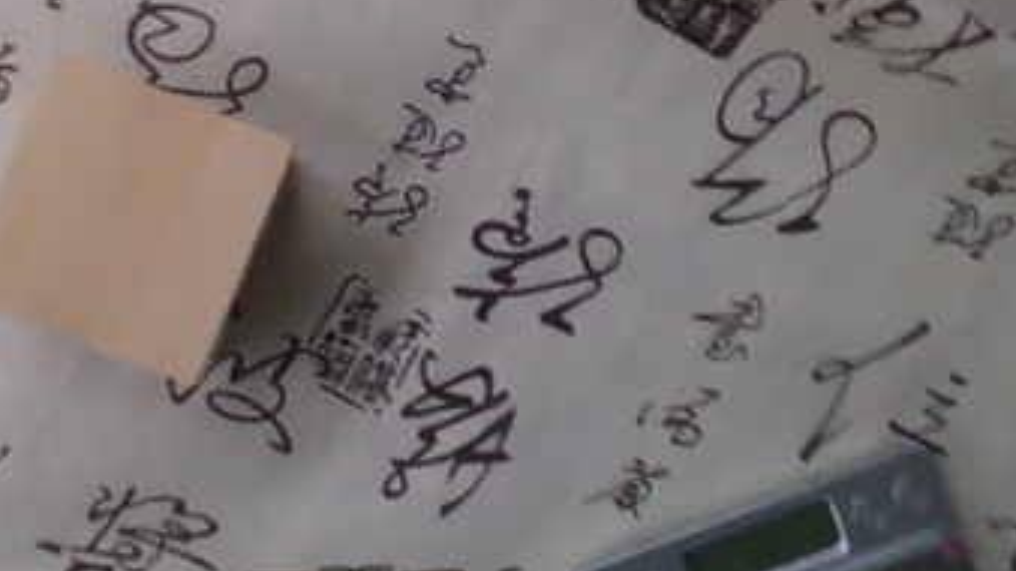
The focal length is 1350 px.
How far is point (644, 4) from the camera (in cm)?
37.5
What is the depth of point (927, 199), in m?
0.37
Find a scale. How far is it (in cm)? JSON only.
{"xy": [801, 560], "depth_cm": 35.2}
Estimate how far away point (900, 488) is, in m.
0.35
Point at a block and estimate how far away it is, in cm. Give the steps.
Position in the image: (127, 226)
Opposite edges: (76, 340), (174, 98)
Span in pixels = sqrt((174 - 76)^2 + (340 - 98)^2) = 261 px
True span: about 6.1 cm
Depth = focal length * true span / span in pixels = 1350 * 6.1 / 261 = 31.6 cm
